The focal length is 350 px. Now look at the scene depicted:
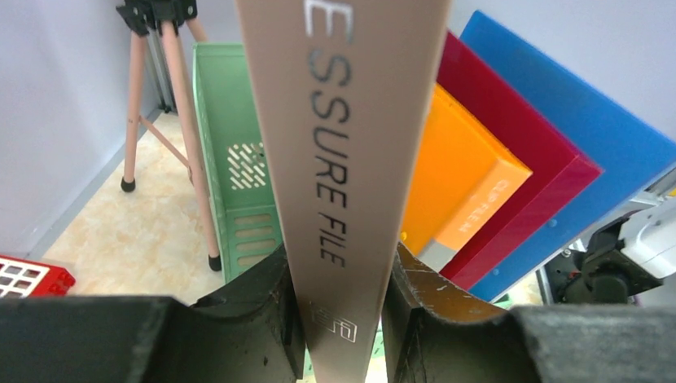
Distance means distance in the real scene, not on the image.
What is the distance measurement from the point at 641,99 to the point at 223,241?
72.9 cm

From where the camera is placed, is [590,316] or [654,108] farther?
[654,108]

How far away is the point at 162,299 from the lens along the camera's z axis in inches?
1.37

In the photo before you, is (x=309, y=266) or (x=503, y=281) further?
(x=503, y=281)

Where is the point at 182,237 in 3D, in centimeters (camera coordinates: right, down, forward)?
(-22.7, 6.7, 51.8)

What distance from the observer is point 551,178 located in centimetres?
25.2

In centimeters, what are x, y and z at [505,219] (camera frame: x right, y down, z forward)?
(13.9, 2.3, 28.9)

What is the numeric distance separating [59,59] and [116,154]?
174 millimetres

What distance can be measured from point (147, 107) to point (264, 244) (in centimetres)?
40.0

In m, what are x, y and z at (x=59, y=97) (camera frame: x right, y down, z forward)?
(-0.394, -0.133, 0.498)

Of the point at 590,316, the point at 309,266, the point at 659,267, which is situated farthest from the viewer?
the point at 659,267

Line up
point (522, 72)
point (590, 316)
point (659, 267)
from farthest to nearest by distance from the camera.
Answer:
point (659, 267)
point (522, 72)
point (590, 316)

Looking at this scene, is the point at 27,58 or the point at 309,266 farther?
the point at 27,58

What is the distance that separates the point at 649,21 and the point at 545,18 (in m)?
0.15

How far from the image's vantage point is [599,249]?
0.43m

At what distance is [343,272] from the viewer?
80 millimetres

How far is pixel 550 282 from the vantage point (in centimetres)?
52.7

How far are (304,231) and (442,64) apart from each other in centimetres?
33.8

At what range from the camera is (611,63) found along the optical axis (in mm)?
564

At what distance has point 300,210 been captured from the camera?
0.07 meters

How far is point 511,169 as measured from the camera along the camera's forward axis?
0.23 m

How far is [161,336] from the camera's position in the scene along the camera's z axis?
3.2 centimetres

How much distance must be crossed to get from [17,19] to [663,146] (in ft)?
2.25
